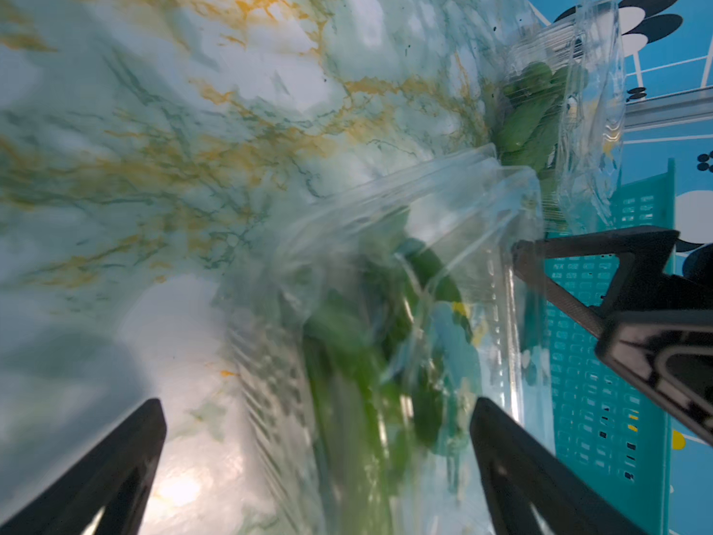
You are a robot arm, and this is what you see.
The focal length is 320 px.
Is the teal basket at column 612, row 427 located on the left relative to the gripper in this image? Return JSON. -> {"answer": false}
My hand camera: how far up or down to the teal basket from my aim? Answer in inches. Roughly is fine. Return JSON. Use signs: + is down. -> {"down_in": 6}
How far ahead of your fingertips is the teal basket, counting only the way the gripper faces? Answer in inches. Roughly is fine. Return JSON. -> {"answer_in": 4}
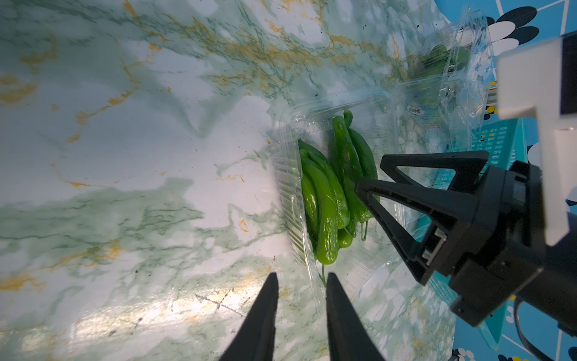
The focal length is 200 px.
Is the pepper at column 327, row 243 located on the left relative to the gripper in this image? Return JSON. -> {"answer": false}
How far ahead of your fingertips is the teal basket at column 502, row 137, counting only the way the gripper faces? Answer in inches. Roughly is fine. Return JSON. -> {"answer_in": 11}
